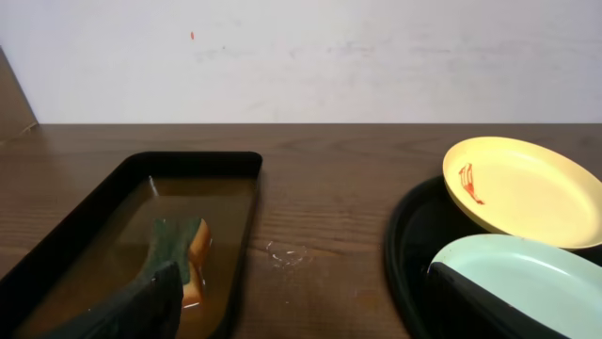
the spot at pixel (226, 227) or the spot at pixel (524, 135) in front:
The spot at pixel (226, 227)
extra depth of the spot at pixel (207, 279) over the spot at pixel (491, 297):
0.220 m
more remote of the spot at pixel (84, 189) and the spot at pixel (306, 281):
The spot at pixel (84, 189)
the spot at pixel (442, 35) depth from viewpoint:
0.519 m
